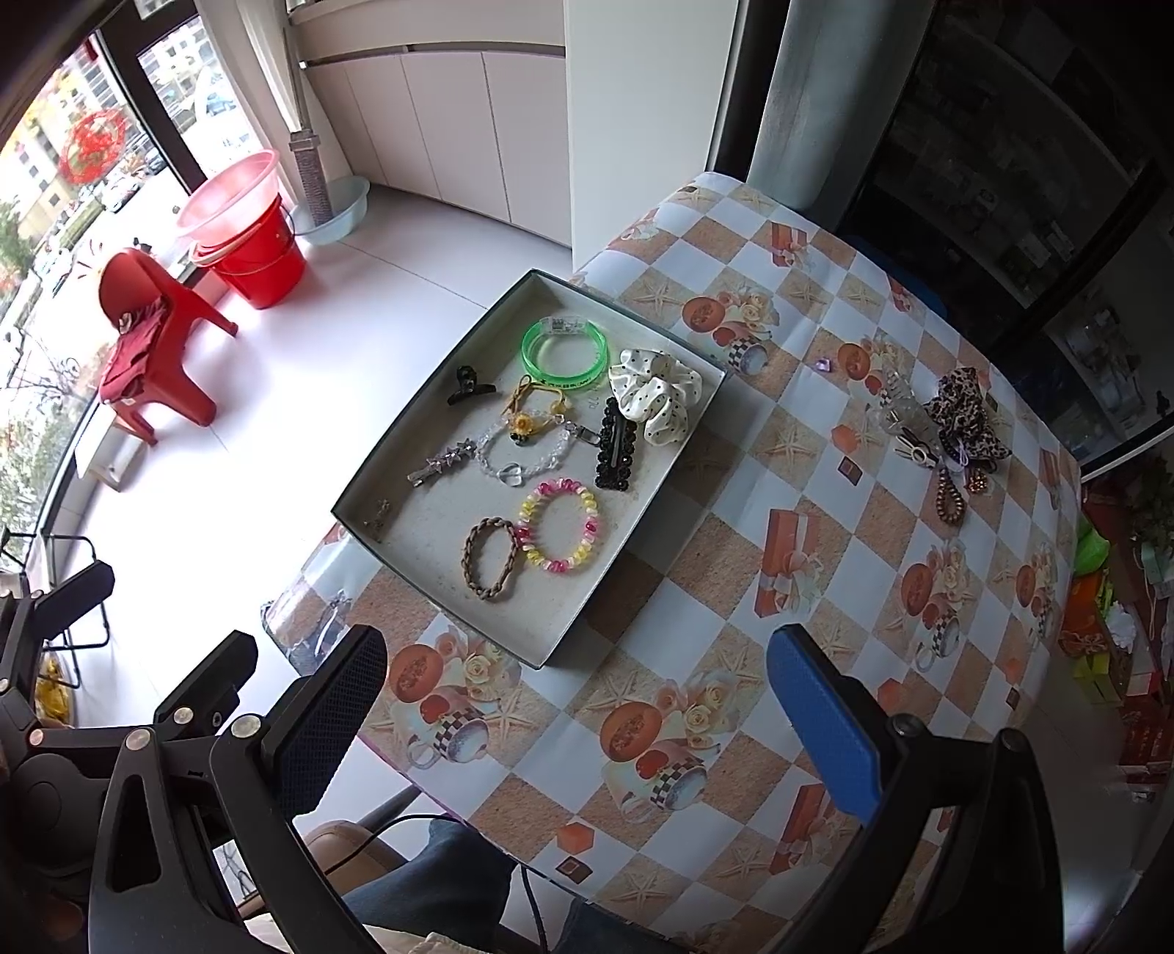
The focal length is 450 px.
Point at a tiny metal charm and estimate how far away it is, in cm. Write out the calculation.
Pixel: (491, 521)
Endpoints: (471, 590), (505, 519)
Span in pixels = √((505 − 471)² + (590 − 519)²) = 79 px
True span ≈ 6.2 cm
Distance = focal length × true span ÷ span in pixels = 450 × 6.2 ÷ 79 = 35.3 cm
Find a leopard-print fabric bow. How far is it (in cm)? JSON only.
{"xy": [960, 412], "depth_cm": 35.4}
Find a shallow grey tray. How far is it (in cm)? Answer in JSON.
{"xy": [425, 525], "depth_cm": 36.0}
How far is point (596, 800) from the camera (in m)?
0.300
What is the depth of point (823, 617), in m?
0.336
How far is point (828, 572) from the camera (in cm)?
34.7
